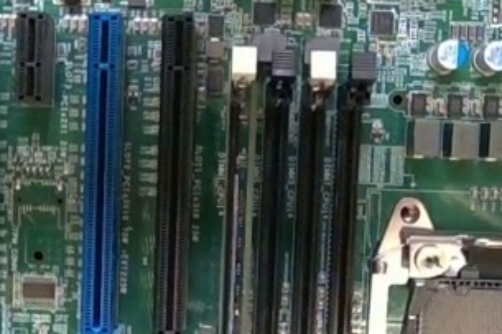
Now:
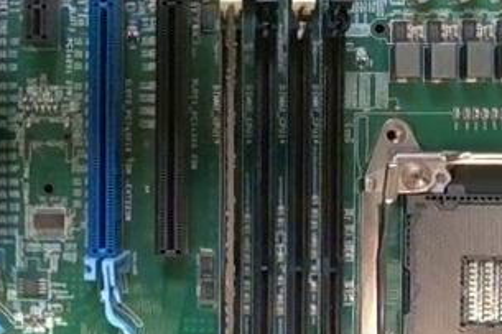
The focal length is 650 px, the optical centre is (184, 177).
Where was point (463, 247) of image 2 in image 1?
[474, 333]
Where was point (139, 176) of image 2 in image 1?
[136, 247]
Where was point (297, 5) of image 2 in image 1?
[315, 80]
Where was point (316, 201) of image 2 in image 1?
[324, 280]
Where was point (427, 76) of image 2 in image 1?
[445, 153]
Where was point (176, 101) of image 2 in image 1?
[180, 170]
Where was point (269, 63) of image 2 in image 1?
[280, 133]
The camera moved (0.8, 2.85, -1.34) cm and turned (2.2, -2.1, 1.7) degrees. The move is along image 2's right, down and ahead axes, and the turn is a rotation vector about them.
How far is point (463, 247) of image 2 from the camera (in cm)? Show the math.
Same point in image 1: (474, 333)
Lens distortion: small
Without the rotation = (474, 333) rotated by (-2.2, 2.1, -1.7) degrees = (511, 353)
Parallax in y = 353 - 247 = 106 px
Pixels from centre = 353 - 177 = 176 px
Depth = (focal length × move down - pixels from centre × move ahead) / parallax = (650 × 2.85 - 176 × (-1.34)) / 106 = (1852.5 - (-235.84)) / 106 = 2088.34 / 106 = 19.7 cm
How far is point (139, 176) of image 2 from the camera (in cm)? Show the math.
Same point in image 1: (136, 247)
Lens distortion: small
Without the rotation = (136, 247) rotated by (-2.2, 2.1, -1.7) degrees = (162, 273)
Parallax in y = 273 - 176 = 97 px
Pixels from centre = 273 - 177 = 96 px
Depth = (focal length × move down - pixels from centre × move ahead) / parallax = (650 × 2.85 - 96 × (-1.34)) / 97 = (1852.5 - (-128.64)) / 97 = 1981.14 / 97 = 20.4 cm
